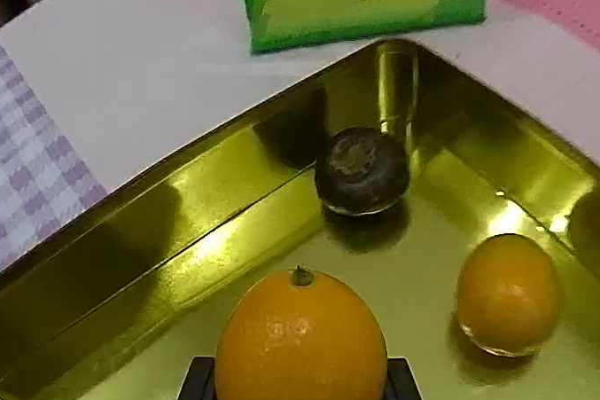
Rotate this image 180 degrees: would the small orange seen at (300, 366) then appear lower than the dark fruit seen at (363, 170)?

No

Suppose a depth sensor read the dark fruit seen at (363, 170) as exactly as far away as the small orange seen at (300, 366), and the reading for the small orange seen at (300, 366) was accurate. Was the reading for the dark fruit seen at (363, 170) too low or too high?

Too low

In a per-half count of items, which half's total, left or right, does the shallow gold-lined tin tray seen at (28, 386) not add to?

Right

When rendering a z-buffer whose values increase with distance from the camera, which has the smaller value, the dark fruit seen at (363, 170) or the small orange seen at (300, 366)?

The small orange

